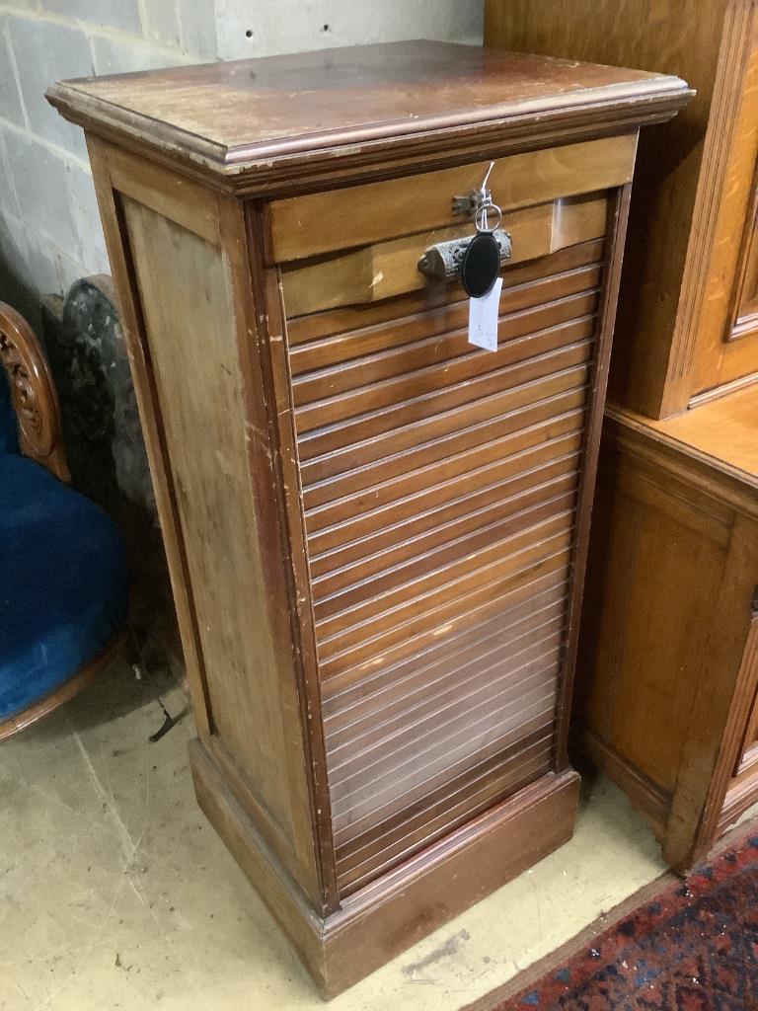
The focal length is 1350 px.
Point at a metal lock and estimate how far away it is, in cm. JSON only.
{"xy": [455, 255], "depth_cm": 150.1}
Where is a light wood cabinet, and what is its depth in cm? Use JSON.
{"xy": [368, 454], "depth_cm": 160.0}
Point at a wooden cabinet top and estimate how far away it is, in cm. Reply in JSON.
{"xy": [361, 108], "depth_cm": 145.6}
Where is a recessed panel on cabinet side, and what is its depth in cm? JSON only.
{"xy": [220, 514], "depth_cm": 173.8}
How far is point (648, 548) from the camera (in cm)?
200.4
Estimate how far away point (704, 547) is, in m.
1.909
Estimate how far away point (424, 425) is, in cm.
163.2
